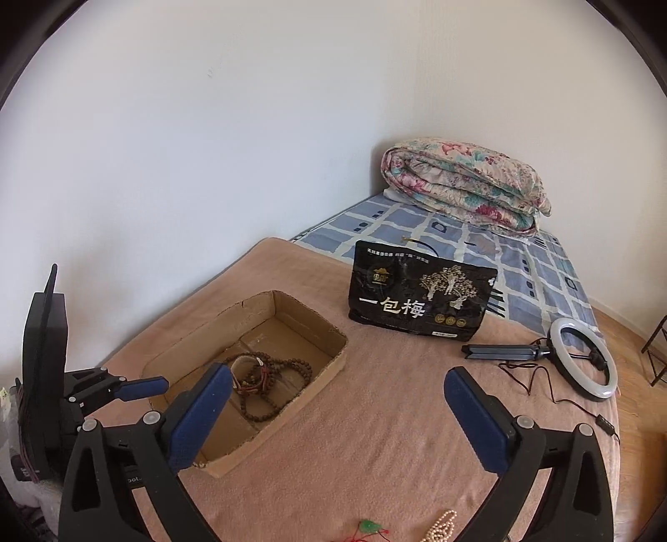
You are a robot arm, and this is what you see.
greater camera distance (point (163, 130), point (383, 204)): Point (383, 204).
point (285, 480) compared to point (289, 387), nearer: Point (285, 480).
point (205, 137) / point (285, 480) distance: 56.8 cm.
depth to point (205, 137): 38.2 cm.
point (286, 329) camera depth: 42.4 cm.
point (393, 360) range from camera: 39.3 cm.
